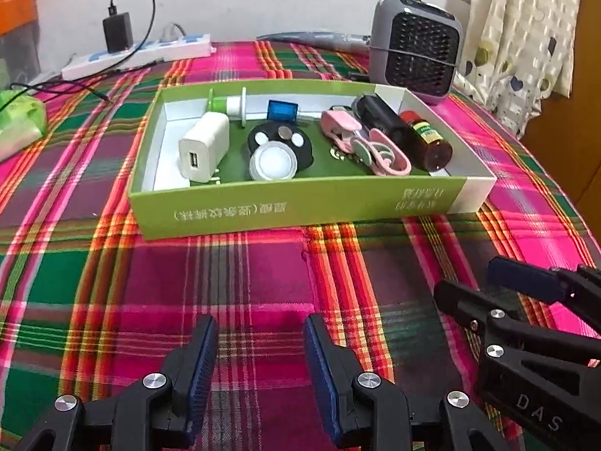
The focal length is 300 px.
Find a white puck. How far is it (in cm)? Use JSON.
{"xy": [273, 163], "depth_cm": 17.9}
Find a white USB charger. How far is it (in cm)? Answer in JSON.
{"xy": [203, 146], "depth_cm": 17.0}
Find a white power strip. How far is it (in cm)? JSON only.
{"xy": [141, 54], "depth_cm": 37.0}
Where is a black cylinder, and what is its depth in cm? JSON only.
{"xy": [382, 115], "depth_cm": 21.9}
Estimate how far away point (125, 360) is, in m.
0.12
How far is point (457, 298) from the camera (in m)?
0.12
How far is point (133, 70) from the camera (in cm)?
36.9
